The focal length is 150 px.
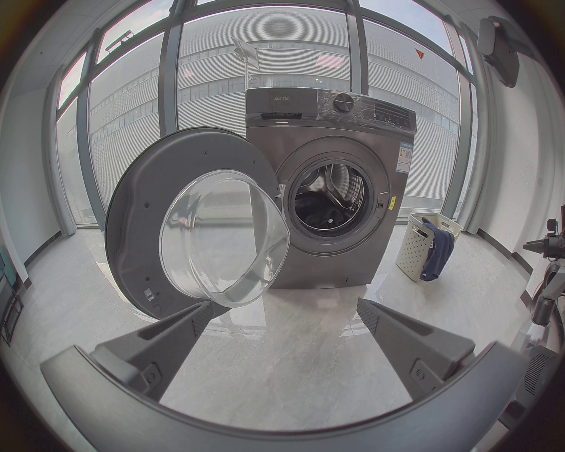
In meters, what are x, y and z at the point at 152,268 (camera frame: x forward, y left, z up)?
(0.202, 0.214, -0.071)

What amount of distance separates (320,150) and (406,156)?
0.332m

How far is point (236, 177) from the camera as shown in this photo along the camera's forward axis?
0.997ft

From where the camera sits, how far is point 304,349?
0.488 m

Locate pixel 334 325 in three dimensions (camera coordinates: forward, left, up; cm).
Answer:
(56.9, -22.8, -43.2)

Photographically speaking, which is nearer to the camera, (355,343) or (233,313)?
(355,343)

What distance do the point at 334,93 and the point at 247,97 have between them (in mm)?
257

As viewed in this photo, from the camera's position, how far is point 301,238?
0.601 meters

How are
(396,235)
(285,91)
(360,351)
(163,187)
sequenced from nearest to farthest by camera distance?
(163,187) → (285,91) → (360,351) → (396,235)

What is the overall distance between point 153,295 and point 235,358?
0.450 meters

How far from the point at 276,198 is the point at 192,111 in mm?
1225

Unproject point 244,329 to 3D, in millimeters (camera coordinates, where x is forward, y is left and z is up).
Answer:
(562, 159, -438)

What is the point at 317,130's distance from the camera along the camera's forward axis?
408mm

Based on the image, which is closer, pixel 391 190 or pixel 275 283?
pixel 391 190

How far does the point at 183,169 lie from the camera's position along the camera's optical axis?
21.2 centimetres

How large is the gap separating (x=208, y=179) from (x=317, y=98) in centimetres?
38.6

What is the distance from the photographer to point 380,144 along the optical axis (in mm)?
415

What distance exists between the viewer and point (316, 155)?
0.456 metres

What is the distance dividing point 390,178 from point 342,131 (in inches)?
9.74

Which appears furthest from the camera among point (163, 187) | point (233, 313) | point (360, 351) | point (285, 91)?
point (233, 313)

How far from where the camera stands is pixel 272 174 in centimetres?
41.2

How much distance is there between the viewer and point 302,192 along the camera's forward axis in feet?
1.988

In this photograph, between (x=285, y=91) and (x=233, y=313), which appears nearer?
(x=285, y=91)
